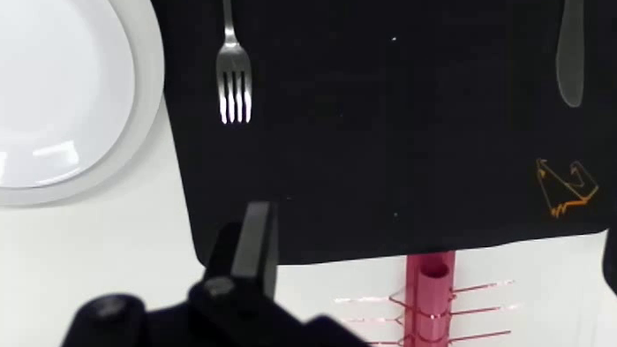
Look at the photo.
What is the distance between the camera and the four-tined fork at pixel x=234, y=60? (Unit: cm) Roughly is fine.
44 centimetres
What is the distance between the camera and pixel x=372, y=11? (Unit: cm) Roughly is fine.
43 centimetres
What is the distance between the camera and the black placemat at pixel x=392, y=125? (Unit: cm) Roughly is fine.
47 centimetres
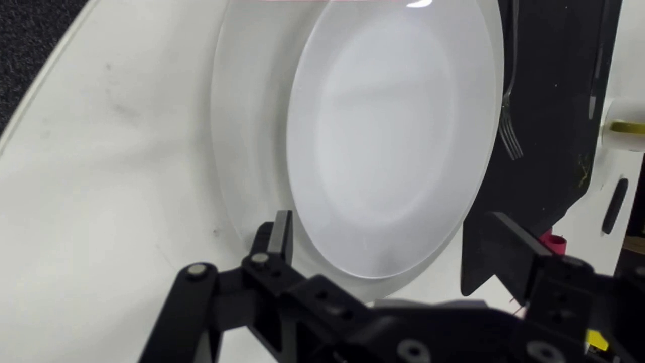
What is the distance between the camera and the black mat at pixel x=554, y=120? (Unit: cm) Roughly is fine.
40 centimetres
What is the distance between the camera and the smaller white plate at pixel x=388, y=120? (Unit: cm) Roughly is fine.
22 centimetres
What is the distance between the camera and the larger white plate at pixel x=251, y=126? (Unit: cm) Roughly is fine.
15 centimetres
